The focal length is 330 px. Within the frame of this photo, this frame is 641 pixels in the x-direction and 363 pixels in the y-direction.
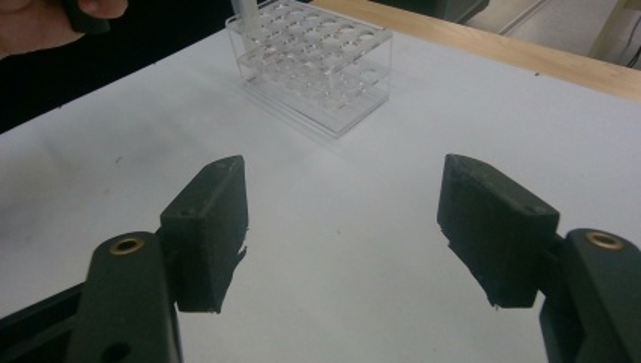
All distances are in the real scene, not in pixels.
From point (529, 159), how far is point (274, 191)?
21.6cm

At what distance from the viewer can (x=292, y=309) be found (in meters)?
0.212

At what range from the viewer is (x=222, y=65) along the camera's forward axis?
42.3cm

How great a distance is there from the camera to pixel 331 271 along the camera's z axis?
226 millimetres

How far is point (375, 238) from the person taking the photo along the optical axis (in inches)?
9.44

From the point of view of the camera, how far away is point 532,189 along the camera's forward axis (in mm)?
254

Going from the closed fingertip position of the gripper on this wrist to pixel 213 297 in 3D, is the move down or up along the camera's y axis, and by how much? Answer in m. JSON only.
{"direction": "down", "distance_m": 0.020}

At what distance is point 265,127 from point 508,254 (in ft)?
0.940

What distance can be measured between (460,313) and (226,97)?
0.314 m

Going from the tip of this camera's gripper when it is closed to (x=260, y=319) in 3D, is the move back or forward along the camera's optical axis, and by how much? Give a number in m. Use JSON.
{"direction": "forward", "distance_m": 0.097}

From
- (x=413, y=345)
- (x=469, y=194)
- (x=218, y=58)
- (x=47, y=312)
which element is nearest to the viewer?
(x=47, y=312)

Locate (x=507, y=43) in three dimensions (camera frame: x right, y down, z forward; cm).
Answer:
(24.8, -18.3, 43.2)

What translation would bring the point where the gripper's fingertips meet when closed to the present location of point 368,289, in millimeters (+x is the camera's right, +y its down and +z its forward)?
(23, 64, 103)

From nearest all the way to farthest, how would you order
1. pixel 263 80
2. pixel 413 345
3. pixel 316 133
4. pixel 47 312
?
pixel 47 312, pixel 413 345, pixel 316 133, pixel 263 80

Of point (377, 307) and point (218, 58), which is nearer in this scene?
point (377, 307)

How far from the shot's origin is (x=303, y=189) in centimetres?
27.6

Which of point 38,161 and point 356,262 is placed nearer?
point 356,262

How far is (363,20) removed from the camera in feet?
1.686

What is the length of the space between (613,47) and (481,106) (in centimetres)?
140.4

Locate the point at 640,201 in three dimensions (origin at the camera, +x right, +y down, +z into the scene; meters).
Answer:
(0.233, 0.015, 0.238)

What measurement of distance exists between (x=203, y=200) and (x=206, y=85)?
1.177ft

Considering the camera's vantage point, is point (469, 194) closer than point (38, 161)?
Yes

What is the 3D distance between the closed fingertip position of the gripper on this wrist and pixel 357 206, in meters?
0.150

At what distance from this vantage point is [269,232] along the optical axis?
0.251 metres

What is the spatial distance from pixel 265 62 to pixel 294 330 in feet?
0.832

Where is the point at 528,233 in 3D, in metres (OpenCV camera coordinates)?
(0.045, 0.011, 0.071)

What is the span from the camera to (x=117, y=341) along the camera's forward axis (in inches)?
1.91
